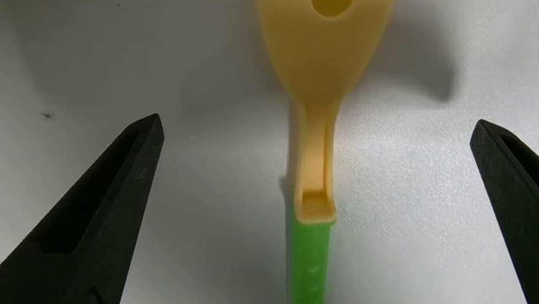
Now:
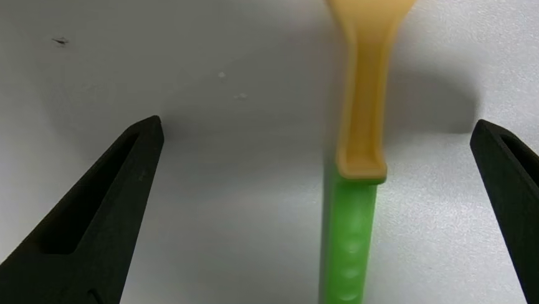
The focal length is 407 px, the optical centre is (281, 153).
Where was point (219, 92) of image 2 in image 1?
[196, 155]
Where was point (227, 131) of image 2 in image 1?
[204, 183]
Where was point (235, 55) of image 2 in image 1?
[207, 128]
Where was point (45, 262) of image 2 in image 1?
on the gripper
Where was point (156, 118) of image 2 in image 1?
on the gripper
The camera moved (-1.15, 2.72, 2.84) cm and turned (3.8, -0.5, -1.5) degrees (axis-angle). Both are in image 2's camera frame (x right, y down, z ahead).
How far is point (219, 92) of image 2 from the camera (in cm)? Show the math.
Match in image 1: (196, 155)
Lens distortion: small
Without the rotation = (196, 155) rotated by (-3.8, 0.5, 1.5) degrees = (199, 180)
Disparity in y = 180 - 92 = 88 px
Pixels from centre = 180 - 153 = 27 px
Depth = (focal length * move down - pixels from centre * move ahead) / disparity = (407 * 2.72 - 27 * 2.84) / 88 = (1107.04 - 76.68) / 88 = 1030.36 / 88 = 11.7 cm
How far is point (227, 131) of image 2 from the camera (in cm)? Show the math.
Match in image 1: (204, 183)
Lens distortion: small
Without the rotation = (204, 183) rotated by (-3.8, 0.5, 1.5) degrees = (206, 208)
Disparity in y = 208 - 131 = 77 px
Pixels from centre = 208 - 153 = 55 px
Depth = (focal length * move down - pixels from centre * move ahead) / disparity = (407 * 2.72 - 55 * 2.84) / 77 = (1107.04 - 156.2) / 77 = 950.84 / 77 = 12.3 cm
